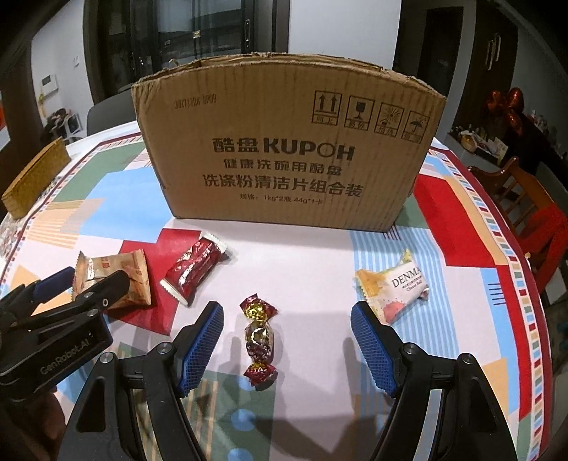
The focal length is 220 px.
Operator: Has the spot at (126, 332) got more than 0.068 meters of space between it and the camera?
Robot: Yes.
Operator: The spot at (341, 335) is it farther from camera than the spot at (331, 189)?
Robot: No.
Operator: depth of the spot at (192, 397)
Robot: 0.114 meters.
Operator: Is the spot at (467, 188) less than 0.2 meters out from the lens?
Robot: No.
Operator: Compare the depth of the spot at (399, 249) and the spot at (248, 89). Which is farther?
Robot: The spot at (399, 249).
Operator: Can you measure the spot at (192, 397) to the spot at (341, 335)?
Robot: 0.117 meters.
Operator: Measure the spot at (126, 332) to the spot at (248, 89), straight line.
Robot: 0.204 meters.
